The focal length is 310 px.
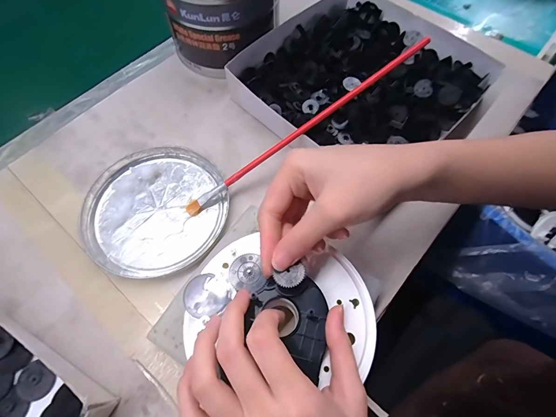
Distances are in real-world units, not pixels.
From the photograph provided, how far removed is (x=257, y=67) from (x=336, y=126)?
0.114 metres

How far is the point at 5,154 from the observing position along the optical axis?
0.320 meters

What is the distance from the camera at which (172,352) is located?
0.702ft

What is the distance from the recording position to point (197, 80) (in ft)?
1.189

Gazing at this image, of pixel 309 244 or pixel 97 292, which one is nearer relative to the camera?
pixel 309 244

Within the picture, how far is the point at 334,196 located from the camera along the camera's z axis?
17.5 centimetres

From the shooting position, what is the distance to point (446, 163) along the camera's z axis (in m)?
0.182

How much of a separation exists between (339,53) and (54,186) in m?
0.326

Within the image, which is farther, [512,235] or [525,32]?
[512,235]

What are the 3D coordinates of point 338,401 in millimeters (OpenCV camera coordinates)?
(33, 105, 171)

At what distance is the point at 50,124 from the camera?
33.6cm

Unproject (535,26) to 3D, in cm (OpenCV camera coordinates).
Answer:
(32.8, -23.1, 39.9)

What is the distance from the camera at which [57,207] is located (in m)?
0.292

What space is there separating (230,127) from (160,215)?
11.8 cm

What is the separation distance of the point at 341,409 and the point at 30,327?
0.240 m

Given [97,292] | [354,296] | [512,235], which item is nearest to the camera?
[354,296]

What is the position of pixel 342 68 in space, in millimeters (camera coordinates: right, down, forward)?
(70, -150, 338)

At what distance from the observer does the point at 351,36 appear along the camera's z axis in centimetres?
34.9

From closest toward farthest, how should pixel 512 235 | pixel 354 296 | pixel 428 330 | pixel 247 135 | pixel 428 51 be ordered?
1. pixel 354 296
2. pixel 247 135
3. pixel 428 51
4. pixel 428 330
5. pixel 512 235

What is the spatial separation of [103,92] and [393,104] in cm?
32.0

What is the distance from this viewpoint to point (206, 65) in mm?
357

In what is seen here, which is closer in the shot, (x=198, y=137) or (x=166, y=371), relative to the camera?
(x=166, y=371)

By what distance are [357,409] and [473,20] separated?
47.7 cm
